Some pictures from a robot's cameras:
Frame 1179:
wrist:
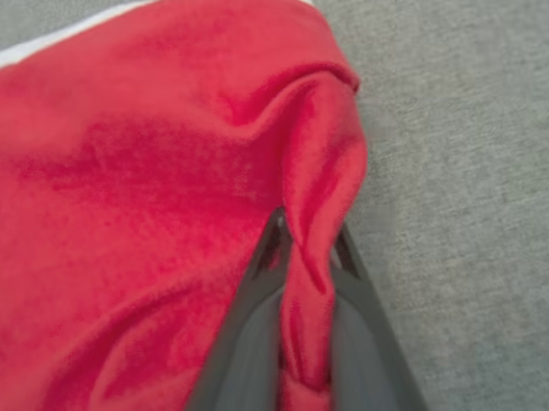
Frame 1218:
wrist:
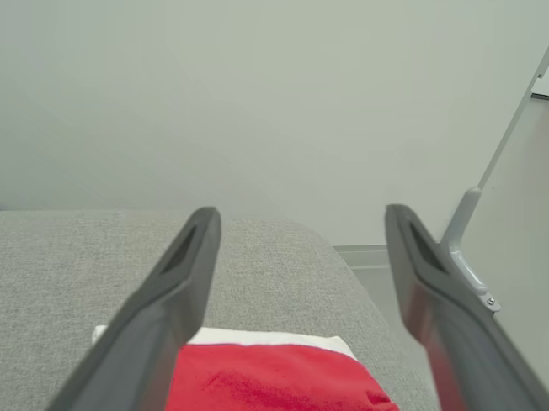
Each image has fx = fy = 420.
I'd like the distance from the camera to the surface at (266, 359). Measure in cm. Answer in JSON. {"answer_cm": 23.1}
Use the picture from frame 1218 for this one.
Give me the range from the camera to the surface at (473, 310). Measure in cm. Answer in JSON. {"answer_cm": 7.3}
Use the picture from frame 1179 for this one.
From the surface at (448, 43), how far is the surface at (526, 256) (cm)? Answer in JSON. {"answer_cm": 7.3}
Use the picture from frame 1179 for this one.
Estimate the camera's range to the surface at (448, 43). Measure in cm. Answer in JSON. {"answer_cm": 13.4}
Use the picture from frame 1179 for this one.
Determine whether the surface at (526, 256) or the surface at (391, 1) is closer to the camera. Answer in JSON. {"answer": "surface at (526, 256)"}
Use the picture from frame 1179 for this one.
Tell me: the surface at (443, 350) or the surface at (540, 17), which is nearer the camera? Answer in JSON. {"answer": "surface at (443, 350)"}
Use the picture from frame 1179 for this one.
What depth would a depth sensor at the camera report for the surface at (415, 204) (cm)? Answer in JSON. {"answer_cm": 12.0}
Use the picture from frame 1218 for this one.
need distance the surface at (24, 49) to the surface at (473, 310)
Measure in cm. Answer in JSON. {"answer_cm": 64.3}
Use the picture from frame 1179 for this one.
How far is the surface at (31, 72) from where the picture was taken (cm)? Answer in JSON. {"answer_cm": 11.8}
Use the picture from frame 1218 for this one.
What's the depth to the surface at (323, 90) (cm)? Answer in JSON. {"answer_cm": 70.2}
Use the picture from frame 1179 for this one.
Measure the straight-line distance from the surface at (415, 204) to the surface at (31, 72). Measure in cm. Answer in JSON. {"answer_cm": 11.8}
